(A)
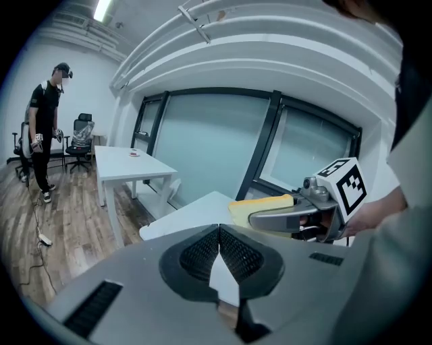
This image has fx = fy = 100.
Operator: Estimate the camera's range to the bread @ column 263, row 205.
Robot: approx. 15.4 centimetres
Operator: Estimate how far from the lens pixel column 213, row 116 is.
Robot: approx. 107.7 centimetres
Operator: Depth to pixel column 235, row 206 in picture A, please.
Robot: approx. 16.7 centimetres
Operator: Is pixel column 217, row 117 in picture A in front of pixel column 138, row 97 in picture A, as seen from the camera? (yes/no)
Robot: yes
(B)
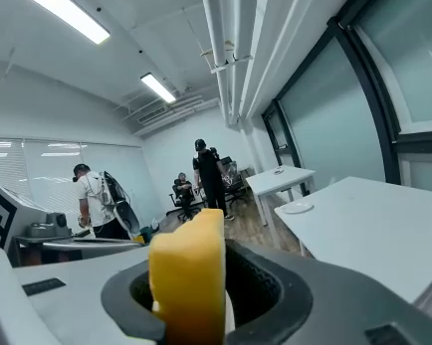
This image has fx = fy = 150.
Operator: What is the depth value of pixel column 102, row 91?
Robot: approx. 263.4 centimetres
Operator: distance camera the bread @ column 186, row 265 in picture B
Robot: approx. 6.0 centimetres
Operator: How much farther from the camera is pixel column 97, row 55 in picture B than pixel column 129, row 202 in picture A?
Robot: 49.7 centimetres
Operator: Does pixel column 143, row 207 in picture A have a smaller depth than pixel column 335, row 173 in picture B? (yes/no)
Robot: yes
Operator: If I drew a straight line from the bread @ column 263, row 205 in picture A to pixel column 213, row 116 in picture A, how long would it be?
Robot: approx. 117.0 centimetres
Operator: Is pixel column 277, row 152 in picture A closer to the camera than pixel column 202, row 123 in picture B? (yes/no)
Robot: yes
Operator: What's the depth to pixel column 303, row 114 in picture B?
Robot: approx. 166.0 centimetres
